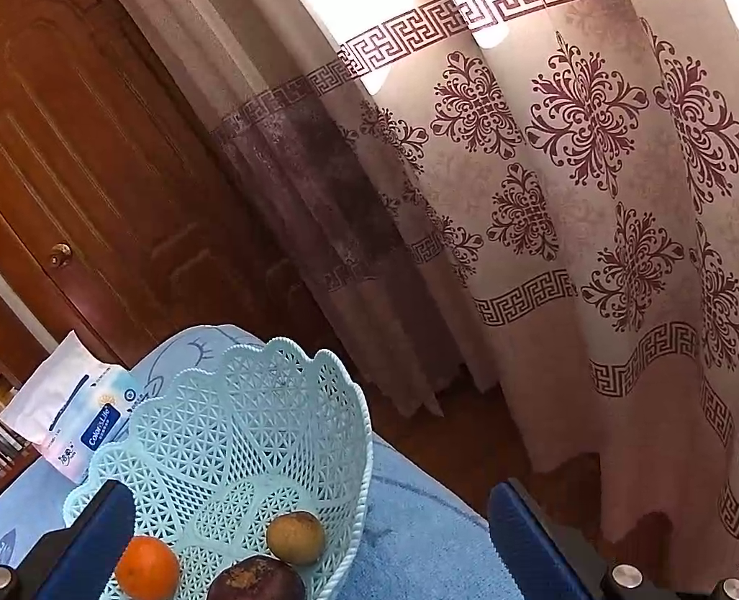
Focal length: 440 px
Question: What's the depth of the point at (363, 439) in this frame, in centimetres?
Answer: 16.5 cm

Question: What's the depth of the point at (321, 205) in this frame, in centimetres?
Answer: 89.3 cm

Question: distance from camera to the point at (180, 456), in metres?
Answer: 0.260 m

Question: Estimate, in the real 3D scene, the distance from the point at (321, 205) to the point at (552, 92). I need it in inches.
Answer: 25.2 in

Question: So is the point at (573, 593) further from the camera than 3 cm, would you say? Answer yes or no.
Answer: Yes

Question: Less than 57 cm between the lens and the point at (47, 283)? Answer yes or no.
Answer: No

